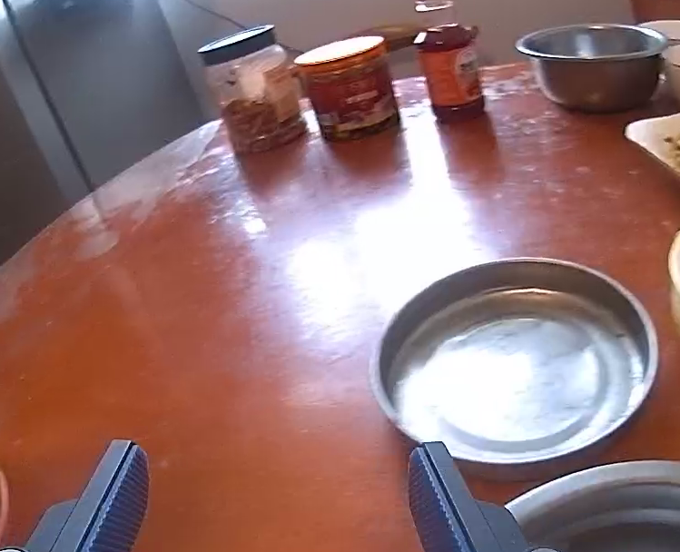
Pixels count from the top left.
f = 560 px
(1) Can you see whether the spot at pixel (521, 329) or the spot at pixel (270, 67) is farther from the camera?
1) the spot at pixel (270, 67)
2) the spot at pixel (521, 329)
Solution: 1
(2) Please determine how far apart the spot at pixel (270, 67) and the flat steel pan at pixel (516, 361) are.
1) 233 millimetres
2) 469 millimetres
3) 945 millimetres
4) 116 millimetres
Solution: 2
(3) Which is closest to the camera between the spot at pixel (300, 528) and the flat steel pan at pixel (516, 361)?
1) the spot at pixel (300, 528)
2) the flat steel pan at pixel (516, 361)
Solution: 1
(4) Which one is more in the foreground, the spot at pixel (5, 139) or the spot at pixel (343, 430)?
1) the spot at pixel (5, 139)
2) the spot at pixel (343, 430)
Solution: 2
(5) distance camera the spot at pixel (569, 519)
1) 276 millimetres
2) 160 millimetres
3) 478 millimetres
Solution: 2
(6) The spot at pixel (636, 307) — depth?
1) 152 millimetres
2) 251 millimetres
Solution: 2
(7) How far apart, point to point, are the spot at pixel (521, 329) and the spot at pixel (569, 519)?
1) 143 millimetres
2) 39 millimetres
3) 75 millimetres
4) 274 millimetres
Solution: 1
